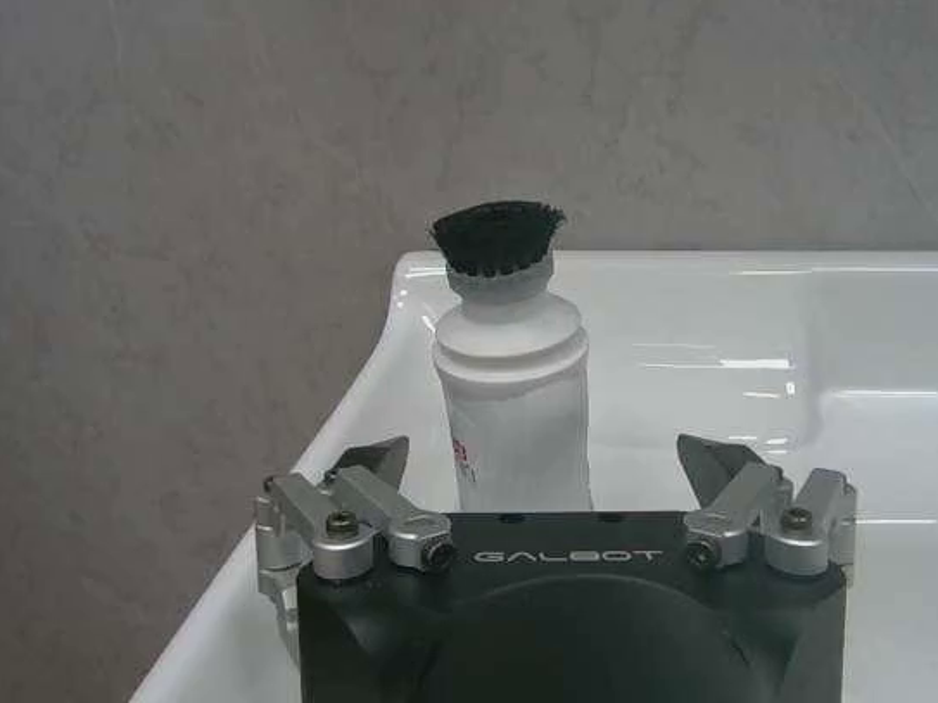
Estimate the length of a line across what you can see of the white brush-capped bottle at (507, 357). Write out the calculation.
Actual size ≈ 3.7 cm
Edges: (434, 359), (586, 355)
Apparent size = √((586 - 434)² + (359 - 355)²) = 152 px
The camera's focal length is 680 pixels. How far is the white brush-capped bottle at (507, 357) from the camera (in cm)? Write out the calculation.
Distance from the camera = focal length × actual size / apparent size = 680 × 3.7 / 152 = 16.6 cm
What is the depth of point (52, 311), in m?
0.45
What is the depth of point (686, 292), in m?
0.35
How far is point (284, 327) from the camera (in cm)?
42.9
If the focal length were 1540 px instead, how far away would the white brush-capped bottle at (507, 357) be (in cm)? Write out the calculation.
Distance from the camera = focal length × actual size / apparent size = 1540 × 3.7 / 152 = 37.5 cm
